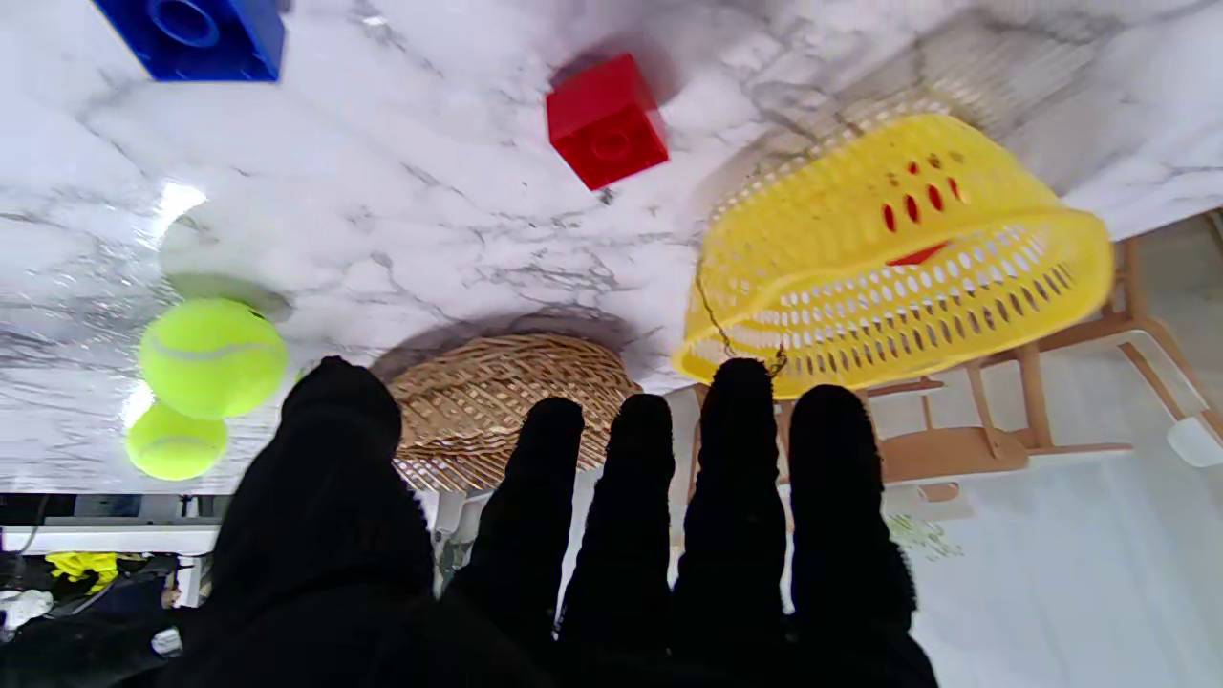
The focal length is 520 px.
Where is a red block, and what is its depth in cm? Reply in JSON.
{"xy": [605, 122], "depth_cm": 16.9}
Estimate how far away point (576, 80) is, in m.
0.170
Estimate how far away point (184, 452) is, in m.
0.404
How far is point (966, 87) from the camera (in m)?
0.191
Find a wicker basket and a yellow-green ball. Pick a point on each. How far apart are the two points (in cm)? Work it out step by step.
Wicker basket: pixel (469, 393), depth ≈ 33.3 cm
Yellow-green ball: pixel (214, 354), depth ≈ 25.7 cm
Offset across the image ≈ 11.0 cm
Depth offset = 33.3 - 25.7 = 7.6 cm
Straight-line distance = sqrt(offset across the image^2 + depth offset^2) = sqrt(11.0^2 + 7.6^2) = 13.4 cm
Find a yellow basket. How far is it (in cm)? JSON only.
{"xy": [826, 256], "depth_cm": 17.9}
